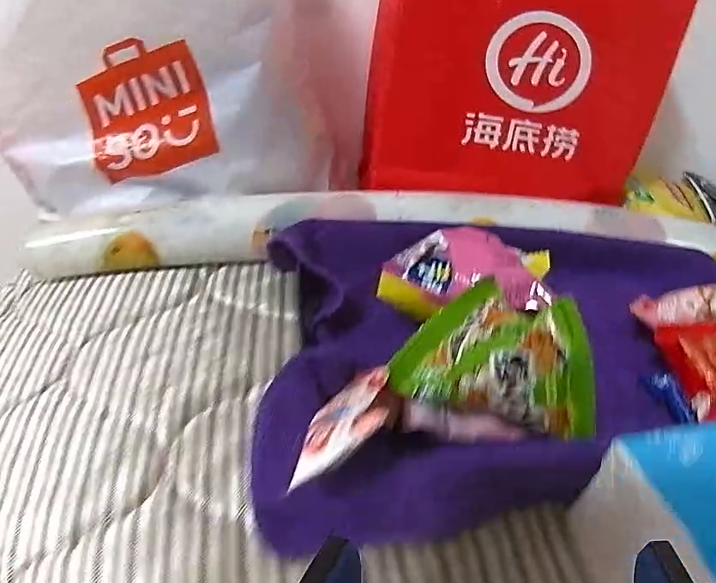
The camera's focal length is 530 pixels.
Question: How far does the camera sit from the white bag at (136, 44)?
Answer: About 295 mm.

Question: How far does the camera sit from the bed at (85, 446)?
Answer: About 229 mm.

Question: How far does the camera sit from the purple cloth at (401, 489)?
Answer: About 177 mm.

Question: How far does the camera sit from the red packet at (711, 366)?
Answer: About 234 mm.

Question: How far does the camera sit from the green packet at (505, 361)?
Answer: About 184 mm.

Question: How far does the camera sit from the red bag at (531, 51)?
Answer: About 363 mm.

